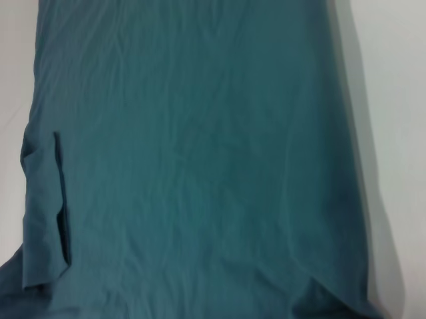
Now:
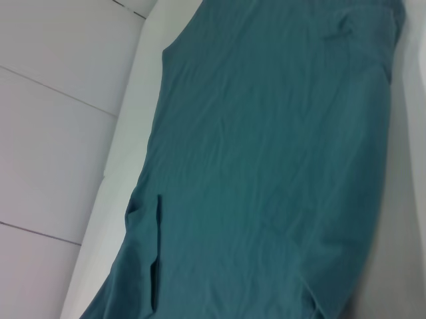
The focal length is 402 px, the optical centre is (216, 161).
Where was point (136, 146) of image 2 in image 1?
[18, 118]
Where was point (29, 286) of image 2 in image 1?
out of view
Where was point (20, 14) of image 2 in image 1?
out of view
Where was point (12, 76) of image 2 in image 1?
out of view
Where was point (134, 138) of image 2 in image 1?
[13, 106]
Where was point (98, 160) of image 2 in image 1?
out of view
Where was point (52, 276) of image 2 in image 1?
out of view
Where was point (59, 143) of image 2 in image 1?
out of view
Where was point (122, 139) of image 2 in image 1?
[0, 106]
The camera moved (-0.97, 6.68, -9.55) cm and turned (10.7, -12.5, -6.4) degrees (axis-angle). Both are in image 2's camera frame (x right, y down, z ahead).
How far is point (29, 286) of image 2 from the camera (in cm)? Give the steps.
In image 1: out of view, so can't triangulate
Depth by eye ≈ 93.4 cm
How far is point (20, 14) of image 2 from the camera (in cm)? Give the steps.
In image 1: out of view, so can't triangulate
Depth by eye ≈ 111.9 cm
